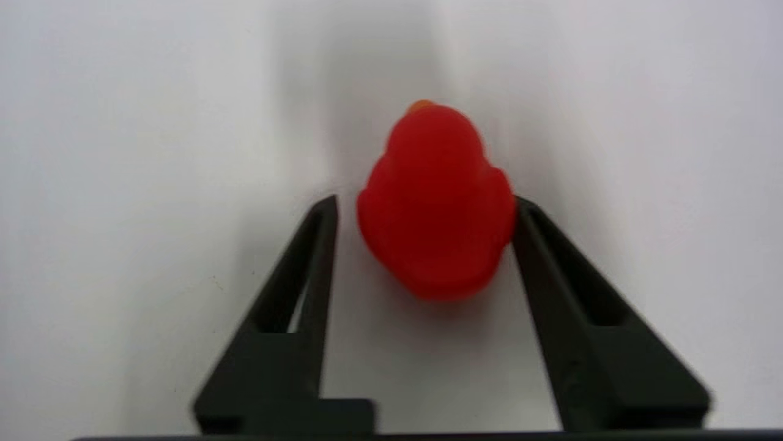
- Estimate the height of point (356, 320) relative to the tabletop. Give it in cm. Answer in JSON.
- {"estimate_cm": 0.0}
